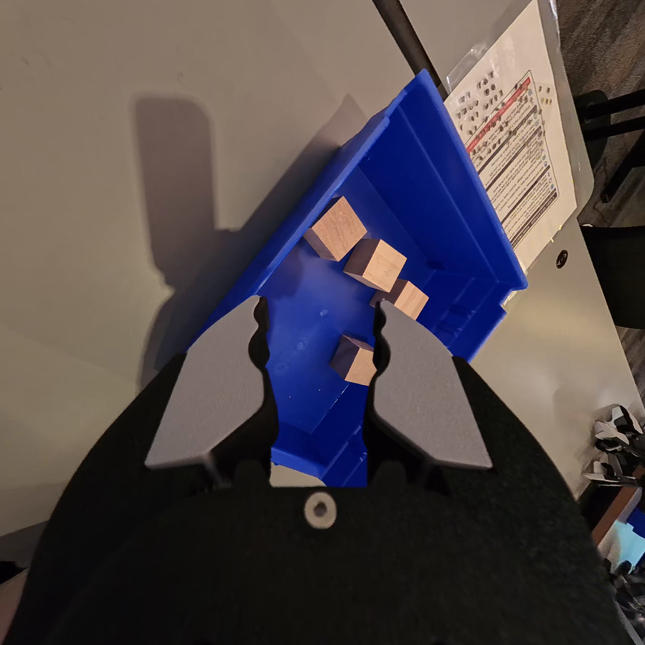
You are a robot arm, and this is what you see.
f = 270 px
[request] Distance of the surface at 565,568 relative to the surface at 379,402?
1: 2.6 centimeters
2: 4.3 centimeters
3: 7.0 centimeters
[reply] 2
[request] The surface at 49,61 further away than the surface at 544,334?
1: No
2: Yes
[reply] 1
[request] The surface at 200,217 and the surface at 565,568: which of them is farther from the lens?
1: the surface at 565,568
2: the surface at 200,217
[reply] 2
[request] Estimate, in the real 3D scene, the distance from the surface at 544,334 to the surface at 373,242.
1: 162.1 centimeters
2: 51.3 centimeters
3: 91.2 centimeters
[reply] 2
